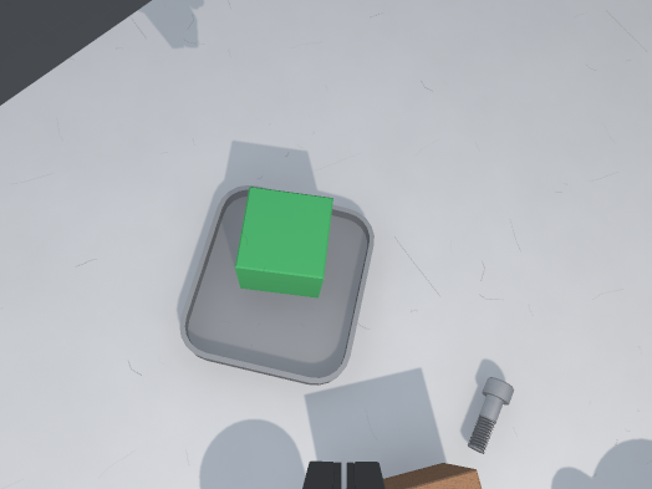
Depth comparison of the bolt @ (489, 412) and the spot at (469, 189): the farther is the spot at (469, 189).
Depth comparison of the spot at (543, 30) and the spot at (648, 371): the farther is the spot at (543, 30).
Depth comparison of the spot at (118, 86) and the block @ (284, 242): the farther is the spot at (118, 86).
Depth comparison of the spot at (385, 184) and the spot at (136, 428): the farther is the spot at (385, 184).
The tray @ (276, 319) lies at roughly 38.2 cm from the camera.
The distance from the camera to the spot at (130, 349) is 37.2 cm.
